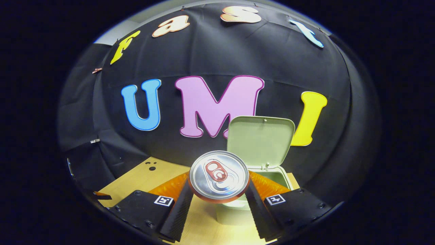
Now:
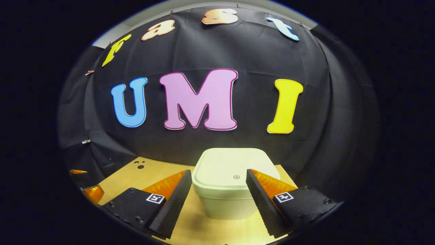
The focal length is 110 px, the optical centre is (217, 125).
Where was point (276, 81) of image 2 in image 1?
[302, 93]
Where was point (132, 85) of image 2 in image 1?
[144, 87]
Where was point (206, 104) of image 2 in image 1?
[228, 114]
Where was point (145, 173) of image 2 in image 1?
[157, 174]
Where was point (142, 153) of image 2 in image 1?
[156, 155]
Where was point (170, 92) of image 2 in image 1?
[187, 98]
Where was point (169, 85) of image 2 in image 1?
[187, 90]
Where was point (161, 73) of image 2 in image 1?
[177, 76]
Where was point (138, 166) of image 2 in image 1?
[149, 168]
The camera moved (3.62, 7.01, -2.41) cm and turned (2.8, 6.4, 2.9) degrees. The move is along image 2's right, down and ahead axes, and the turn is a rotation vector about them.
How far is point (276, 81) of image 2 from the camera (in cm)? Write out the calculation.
Match in image 1: (302, 93)
Lens distortion: too large to triangulate
Depth by eye ≈ 38.5 cm
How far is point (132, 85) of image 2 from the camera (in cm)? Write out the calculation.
Match in image 1: (144, 87)
Lens distortion: too large to triangulate
Depth by eye ≈ 41.6 cm
